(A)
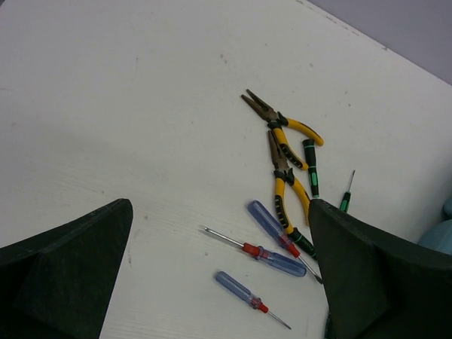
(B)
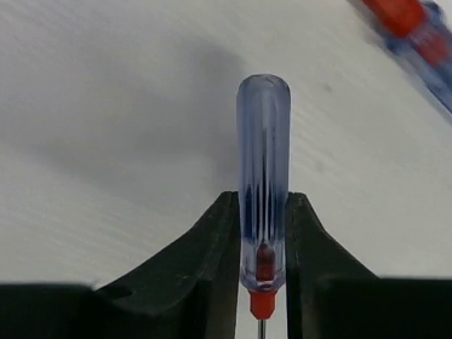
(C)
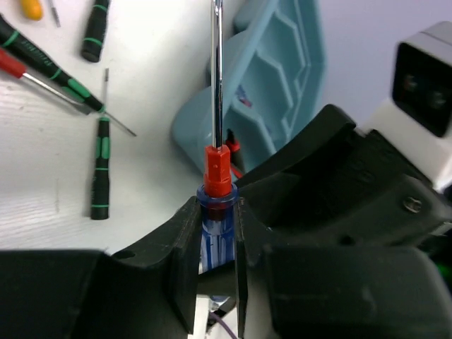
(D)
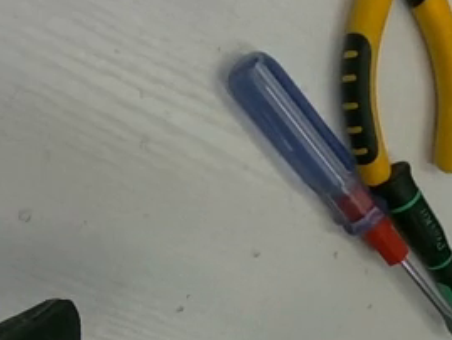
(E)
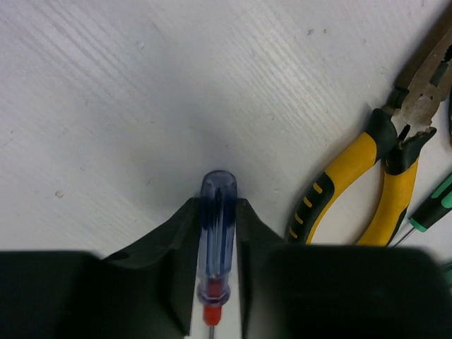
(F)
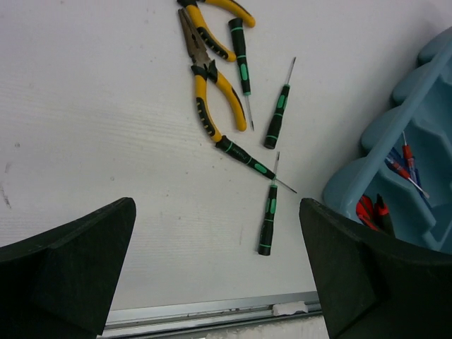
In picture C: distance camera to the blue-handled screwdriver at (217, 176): 12.5 cm
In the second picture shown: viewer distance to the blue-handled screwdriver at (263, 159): 13.4 cm
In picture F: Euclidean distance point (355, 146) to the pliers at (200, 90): 29.2 cm
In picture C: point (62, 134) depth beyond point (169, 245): 15.1 cm
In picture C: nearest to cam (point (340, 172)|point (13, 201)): point (340, 172)
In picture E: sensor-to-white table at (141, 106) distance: 12.4 cm
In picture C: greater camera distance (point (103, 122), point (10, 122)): point (103, 122)
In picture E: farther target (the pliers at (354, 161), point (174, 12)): the pliers at (354, 161)
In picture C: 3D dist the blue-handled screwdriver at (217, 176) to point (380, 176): 9.1 cm
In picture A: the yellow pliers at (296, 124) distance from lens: 48.9 cm
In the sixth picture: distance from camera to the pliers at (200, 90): 33.2 cm
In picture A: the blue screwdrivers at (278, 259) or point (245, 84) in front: the blue screwdrivers at (278, 259)
